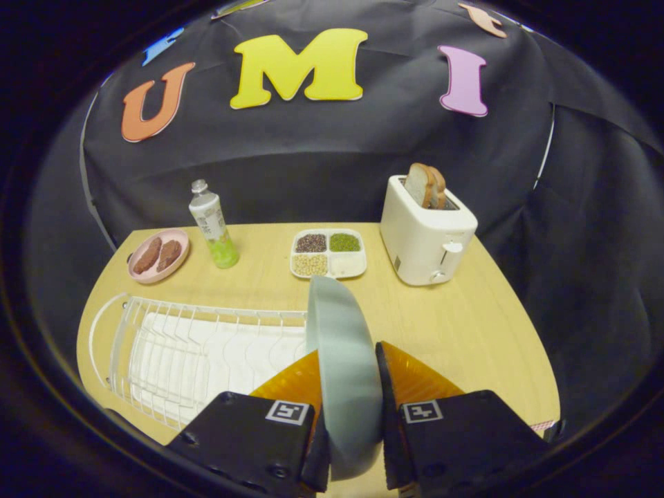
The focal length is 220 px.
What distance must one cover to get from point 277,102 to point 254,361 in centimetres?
65.4

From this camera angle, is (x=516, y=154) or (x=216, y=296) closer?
(x=216, y=296)

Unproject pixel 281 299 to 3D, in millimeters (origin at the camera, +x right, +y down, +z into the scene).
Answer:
(-94, 106, 395)

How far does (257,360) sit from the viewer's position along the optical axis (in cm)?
30.0

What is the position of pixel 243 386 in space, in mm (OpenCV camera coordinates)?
(-146, 239, 257)

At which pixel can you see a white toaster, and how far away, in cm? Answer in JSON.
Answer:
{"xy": [426, 238], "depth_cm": 33.5}

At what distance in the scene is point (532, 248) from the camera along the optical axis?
57.9cm

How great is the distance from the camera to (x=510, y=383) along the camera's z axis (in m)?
0.207

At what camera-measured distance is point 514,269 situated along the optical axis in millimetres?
677

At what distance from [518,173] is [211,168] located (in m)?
1.034

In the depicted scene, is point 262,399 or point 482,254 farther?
point 482,254

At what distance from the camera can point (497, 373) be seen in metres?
0.233

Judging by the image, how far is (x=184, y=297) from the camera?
1.261ft

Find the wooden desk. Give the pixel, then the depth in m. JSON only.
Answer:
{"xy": [464, 325], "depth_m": 0.332}

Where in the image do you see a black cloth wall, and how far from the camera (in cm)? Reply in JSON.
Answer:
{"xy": [326, 167], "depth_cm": 57.6}

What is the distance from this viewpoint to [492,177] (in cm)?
58.0

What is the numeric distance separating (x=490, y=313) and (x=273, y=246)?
1.707ft

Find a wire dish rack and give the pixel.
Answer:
[187,356]

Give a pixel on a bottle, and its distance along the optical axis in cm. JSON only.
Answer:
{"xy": [213, 225], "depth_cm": 37.9}

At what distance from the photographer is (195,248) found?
1.711 ft

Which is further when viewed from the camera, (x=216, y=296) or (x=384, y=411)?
(x=216, y=296)

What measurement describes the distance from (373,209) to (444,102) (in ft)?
1.479
